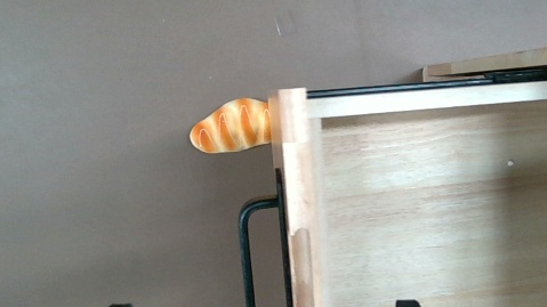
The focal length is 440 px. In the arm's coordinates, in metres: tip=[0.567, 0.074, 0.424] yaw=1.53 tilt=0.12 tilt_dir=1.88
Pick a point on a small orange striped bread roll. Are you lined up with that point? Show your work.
Small orange striped bread roll: pixel (239, 126)
Where the gripper would land: (248, 149)
Gap right in the picture: about -0.010 m
Gap up in the picture: about 0.031 m
Picture right, in the arm's axes = (cos(yaw), sin(yaw)) = (cos(1.53), sin(1.53)) = (0.041, 0.999)
Picture up, in the arm's axes = (-sin(yaw), cos(yaw)) = (-0.999, 0.041)
Move = gap right * picture right + gap up * picture up = -0.010 * (0.041, 0.999) + 0.031 * (-0.999, 0.041) = (-0.031, -0.009) m
Target = tip + move = (0.567, 0.074) + (-0.031, -0.009) = (0.536, 0.065) m
Distance to move = sqrt((-0.031)^2 + (-0.009)^2) = 0.032 m
Lined up (within 0.02 m)? 0.032 >= 0.02, so no
